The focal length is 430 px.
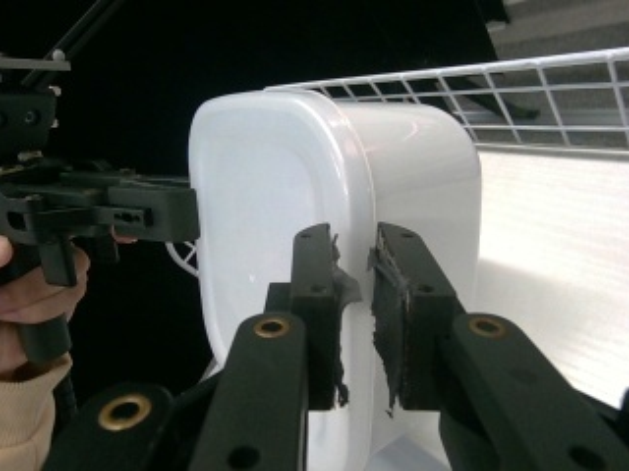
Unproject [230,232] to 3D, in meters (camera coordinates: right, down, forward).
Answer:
(-0.037, -0.001, 0.189)

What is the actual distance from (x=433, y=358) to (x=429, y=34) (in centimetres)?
133.6

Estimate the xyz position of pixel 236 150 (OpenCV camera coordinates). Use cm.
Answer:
(-3.1, -3.4, 17.0)

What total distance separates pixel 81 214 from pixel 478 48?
1.278 meters

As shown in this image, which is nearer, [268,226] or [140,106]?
[268,226]

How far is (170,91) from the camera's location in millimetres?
999

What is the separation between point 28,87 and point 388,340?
0.799 ft

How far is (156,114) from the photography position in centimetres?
100.2

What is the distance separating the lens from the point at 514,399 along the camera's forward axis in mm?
52

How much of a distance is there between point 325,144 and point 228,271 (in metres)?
0.102

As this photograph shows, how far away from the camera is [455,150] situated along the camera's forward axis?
159mm

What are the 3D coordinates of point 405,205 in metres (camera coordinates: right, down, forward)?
(0.029, -0.010, 0.134)

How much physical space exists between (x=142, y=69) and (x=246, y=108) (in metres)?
0.931

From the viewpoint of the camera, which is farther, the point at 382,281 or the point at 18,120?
the point at 18,120

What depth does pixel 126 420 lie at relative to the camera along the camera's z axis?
51 millimetres

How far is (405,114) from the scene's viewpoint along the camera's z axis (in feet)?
0.508

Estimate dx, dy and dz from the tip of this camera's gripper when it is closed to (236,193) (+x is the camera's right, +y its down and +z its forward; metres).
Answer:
(-0.042, -0.024, 0.066)

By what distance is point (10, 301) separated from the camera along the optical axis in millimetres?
231

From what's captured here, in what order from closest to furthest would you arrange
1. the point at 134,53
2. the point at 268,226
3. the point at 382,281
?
the point at 382,281
the point at 268,226
the point at 134,53

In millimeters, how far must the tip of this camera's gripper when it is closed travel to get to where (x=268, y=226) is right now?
63

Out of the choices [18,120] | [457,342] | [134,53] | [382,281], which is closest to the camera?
[457,342]

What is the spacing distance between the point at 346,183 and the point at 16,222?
0.169 m

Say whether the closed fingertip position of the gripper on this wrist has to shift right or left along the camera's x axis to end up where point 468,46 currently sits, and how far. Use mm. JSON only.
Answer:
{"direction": "right", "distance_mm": 431}

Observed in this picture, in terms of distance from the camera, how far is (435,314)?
73mm

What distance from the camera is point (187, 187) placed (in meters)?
0.212

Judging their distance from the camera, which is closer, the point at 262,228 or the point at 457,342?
the point at 457,342

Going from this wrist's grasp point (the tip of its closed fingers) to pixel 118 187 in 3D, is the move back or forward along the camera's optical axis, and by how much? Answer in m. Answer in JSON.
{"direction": "forward", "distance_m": 0.090}
